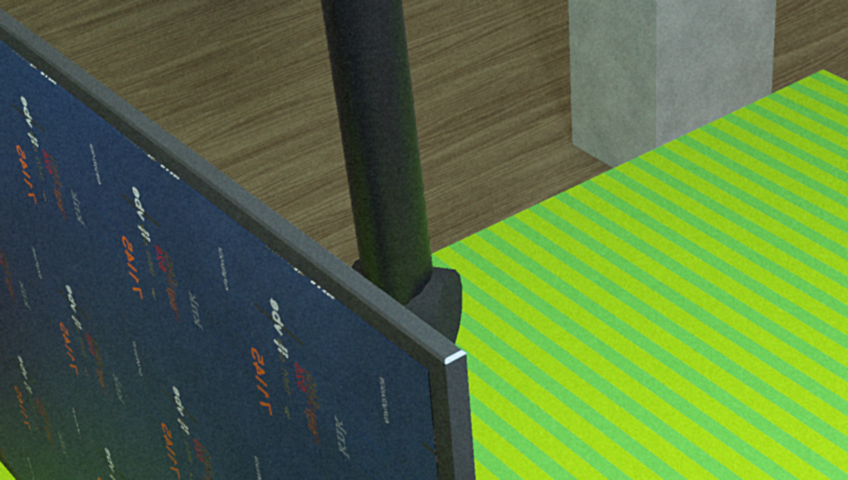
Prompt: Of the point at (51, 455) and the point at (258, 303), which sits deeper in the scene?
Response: point at (51, 455)

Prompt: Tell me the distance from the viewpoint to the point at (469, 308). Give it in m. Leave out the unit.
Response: 1.343

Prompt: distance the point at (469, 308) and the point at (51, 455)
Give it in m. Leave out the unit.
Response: 0.485

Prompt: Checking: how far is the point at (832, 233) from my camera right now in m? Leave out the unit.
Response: 1.392

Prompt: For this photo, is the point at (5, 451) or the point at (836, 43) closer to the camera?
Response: point at (5, 451)

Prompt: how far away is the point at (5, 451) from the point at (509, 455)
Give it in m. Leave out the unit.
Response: 0.363

